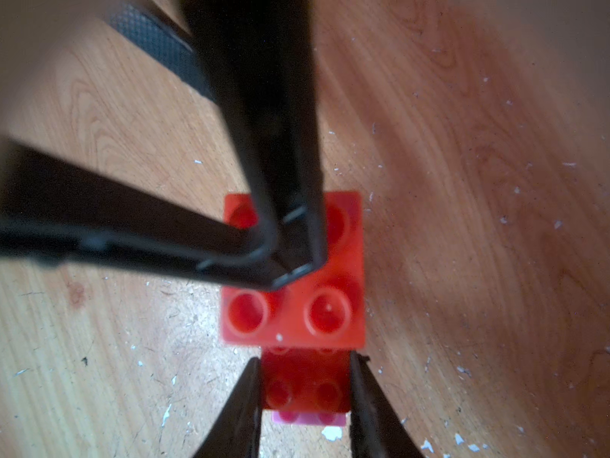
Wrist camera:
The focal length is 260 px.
Of the two, the surface at [456, 438] and the surface at [151, 183], which one is farther back?
=> the surface at [151, 183]
Which is more close to camera, the surface at [39, 299] or the surface at [605, 259]?
=> the surface at [605, 259]
depth of the surface at [445, 128]
=> 15.0 cm
